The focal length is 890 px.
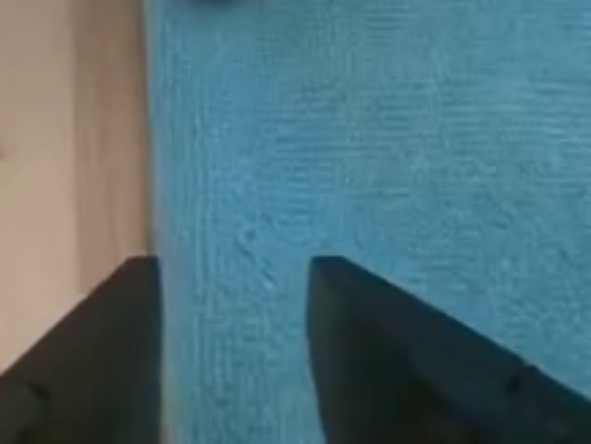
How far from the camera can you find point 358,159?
0.536 feet

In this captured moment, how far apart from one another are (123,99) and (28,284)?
3.9 centimetres

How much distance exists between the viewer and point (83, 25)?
0.543 ft

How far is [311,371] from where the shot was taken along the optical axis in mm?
88

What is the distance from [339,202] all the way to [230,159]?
0.02 metres

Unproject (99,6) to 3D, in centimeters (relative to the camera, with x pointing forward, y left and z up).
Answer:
(16.8, 3.8, 4.2)

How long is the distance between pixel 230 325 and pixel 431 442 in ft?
0.28

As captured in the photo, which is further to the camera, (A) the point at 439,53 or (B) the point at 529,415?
(A) the point at 439,53

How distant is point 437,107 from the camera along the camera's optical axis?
0.17m

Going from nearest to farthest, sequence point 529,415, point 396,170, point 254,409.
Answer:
point 529,415, point 254,409, point 396,170

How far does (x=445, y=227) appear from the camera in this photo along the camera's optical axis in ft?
0.53

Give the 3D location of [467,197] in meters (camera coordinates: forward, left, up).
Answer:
(0.164, -0.030, 0.005)

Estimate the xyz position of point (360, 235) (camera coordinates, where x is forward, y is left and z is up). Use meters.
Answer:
(0.158, -0.011, -0.002)

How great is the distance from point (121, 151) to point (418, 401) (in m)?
0.10

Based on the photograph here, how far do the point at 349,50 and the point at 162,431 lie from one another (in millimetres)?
118

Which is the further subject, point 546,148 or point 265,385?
point 546,148

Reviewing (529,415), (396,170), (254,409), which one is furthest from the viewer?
(396,170)

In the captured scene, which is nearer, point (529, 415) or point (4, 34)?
point (529, 415)

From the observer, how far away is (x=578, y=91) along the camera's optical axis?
0.576 ft

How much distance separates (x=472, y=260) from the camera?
0.525ft

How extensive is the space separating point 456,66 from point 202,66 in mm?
48

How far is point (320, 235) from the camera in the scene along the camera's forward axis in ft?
0.51

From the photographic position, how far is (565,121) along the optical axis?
0.17m
